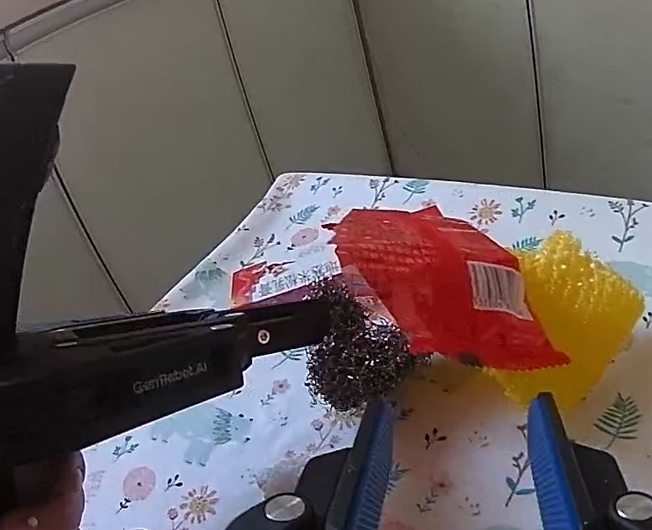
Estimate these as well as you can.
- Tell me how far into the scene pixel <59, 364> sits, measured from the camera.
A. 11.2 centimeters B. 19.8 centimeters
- A.
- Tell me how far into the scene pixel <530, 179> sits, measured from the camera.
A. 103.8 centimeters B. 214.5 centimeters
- A.
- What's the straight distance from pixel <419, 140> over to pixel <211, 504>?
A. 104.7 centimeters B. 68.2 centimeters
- A.
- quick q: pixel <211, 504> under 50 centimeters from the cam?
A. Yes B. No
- A.
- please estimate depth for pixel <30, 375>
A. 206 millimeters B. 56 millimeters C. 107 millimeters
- C.
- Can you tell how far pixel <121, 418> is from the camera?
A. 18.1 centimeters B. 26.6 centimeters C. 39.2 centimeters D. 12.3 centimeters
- D.
